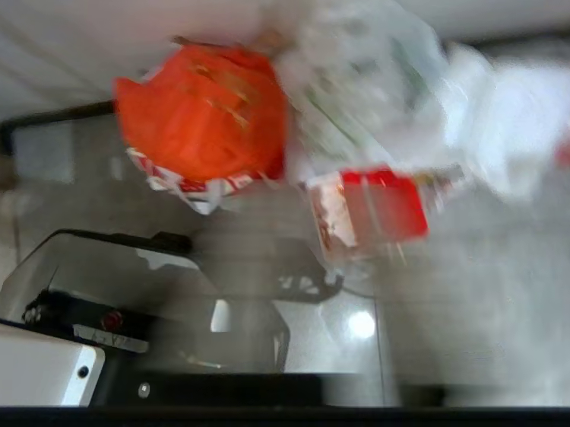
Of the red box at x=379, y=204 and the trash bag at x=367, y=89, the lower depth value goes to the trash bag.
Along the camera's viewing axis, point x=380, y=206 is 0.718 metres out.
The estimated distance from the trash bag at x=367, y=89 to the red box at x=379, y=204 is 0.219 metres.
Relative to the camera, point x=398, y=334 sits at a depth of 0.781 metres.
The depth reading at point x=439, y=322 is 0.771 metres.
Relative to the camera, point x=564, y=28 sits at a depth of 0.731 metres.
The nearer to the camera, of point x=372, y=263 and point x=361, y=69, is point x=361, y=69.
